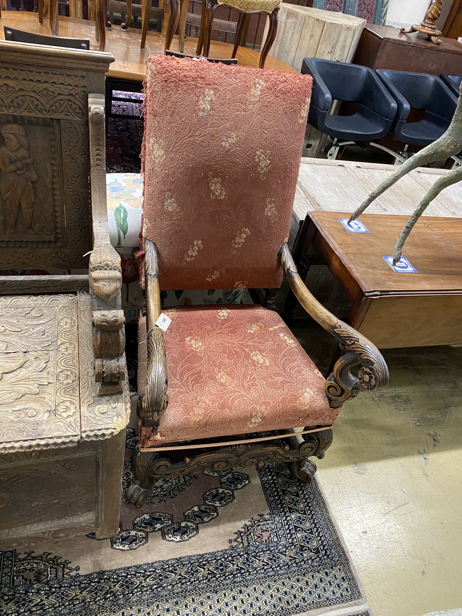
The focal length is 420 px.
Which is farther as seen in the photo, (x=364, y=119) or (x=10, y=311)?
(x=364, y=119)

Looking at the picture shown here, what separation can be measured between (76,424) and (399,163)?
3.51 metres

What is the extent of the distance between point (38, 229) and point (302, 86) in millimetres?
928

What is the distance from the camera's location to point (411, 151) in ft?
13.5

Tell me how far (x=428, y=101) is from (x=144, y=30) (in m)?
2.37

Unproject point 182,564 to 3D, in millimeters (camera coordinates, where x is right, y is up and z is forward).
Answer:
(-144, -758, 1246)

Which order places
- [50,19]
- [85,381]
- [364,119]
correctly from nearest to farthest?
1. [85,381]
2. [50,19]
3. [364,119]

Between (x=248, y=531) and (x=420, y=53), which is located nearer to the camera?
(x=248, y=531)

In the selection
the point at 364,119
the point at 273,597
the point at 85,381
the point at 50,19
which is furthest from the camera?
the point at 364,119

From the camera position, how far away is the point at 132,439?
1.52 m

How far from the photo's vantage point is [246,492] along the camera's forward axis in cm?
145

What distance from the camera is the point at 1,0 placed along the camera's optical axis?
313 cm

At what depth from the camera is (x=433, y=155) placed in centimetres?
144

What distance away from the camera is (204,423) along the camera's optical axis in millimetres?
1090

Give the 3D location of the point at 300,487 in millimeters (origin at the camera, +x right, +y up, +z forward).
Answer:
(248, -636, 1500)

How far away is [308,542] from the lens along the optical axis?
1358 mm

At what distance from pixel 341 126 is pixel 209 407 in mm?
2736

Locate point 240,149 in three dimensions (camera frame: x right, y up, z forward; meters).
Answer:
(0.03, 0.45, 1.20)

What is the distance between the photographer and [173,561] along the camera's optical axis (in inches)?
49.2

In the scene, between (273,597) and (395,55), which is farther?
(395,55)

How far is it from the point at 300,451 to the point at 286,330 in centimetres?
39

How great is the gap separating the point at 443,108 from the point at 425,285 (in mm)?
2798

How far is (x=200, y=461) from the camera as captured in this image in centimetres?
121
